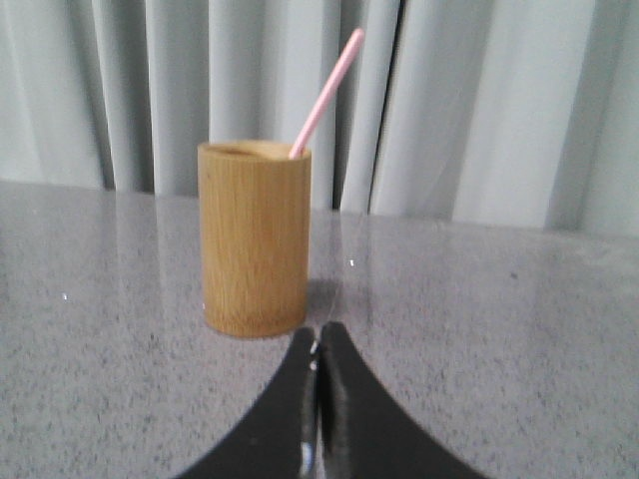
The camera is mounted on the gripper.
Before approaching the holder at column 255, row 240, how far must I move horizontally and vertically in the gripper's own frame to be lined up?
left by 4.5 cm, down by 5.2 cm
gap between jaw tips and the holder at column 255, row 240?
21.6 cm
